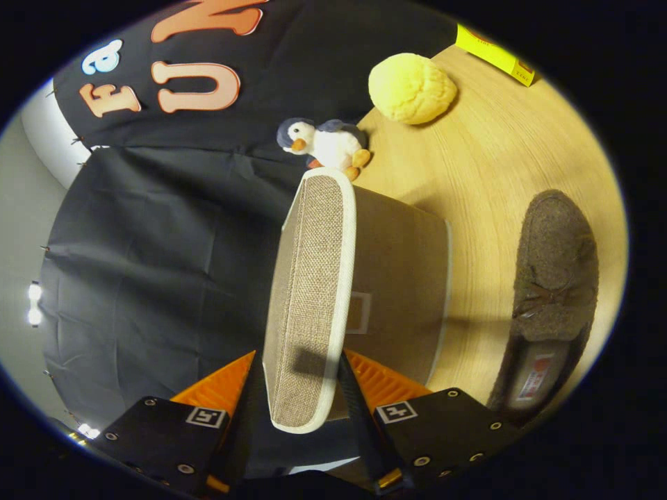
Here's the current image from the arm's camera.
- Give the depth of pixel (270, 171) relative to the camera. [centimeters] Roughly is fine.
- About 90 centimetres
- What's the range from the camera to the plush penguin at (326, 144)? [centimeters] Roughly is fine.
- About 46 centimetres
- Guess how far the storage box at (403, 278) is from the lens. [centimeters] Roughly is fine.
- About 22 centimetres
- how much farther is pixel (461, 185) compared to pixel (487, 263)
[centimeters] Roughly is fine.
- About 5 centimetres
- Range to pixel (217, 169)? [centimeters] Roughly is fine.
- About 83 centimetres
